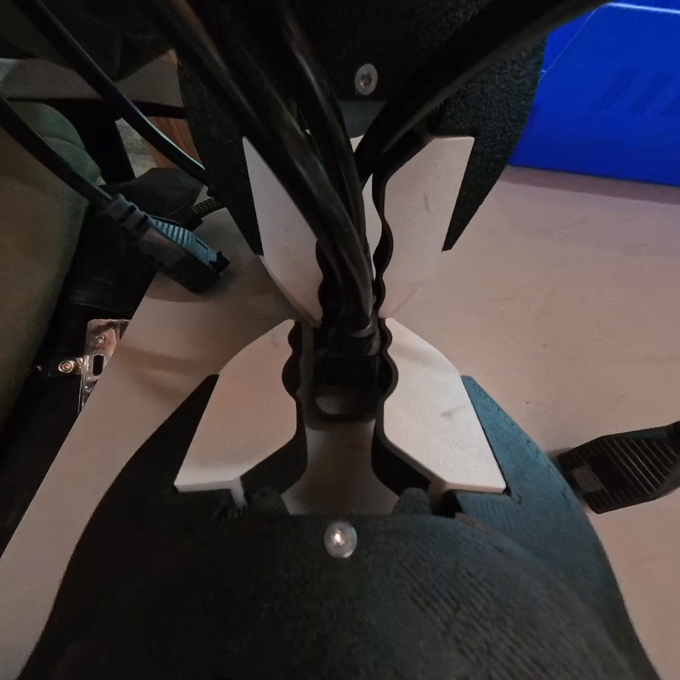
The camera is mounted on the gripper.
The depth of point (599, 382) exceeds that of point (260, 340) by 6.8 centimetres.
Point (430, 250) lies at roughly 11.5 centimetres from the camera.
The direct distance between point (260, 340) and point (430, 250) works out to 7.6 centimetres.
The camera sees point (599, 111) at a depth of 21.7 centimetres.
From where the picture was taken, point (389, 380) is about 9.9 centimetres away.
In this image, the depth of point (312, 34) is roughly 6.6 centimetres.
